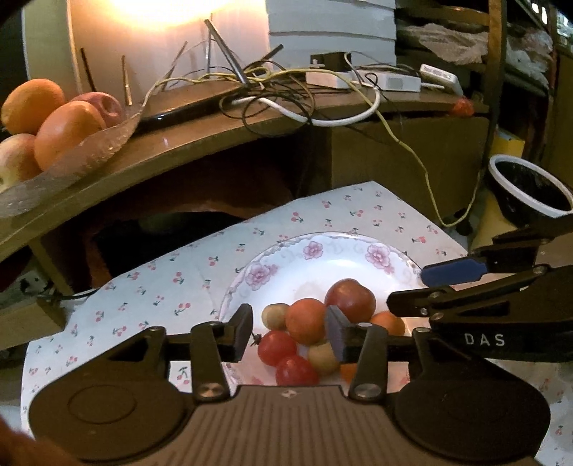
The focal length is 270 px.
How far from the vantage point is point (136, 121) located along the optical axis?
230mm

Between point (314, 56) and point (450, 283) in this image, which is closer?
point (450, 283)

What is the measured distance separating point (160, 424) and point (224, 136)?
258 mm

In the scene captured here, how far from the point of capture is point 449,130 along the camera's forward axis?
1.269 ft

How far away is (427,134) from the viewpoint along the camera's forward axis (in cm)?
37.0

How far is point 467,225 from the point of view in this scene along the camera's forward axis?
2.125 feet

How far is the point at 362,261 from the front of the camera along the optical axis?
24.9 cm

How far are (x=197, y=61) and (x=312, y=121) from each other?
0.43 meters

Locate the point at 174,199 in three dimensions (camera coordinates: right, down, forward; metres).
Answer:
(-0.151, -0.065, 0.327)

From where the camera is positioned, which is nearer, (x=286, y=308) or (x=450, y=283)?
(x=450, y=283)

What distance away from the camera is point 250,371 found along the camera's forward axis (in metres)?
0.18

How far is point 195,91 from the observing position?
1.150 feet

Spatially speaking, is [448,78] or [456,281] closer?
[456,281]

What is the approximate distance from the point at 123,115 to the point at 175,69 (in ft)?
1.03

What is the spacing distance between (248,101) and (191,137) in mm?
117

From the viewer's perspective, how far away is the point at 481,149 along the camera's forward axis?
1.498 ft

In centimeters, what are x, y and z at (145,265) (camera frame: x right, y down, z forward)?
(-17.7, 2.1, 29.5)

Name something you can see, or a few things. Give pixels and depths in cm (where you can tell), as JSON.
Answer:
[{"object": "white floral plate", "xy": [315, 258], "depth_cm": 25.8}, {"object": "black bowl", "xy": [530, 186]}]
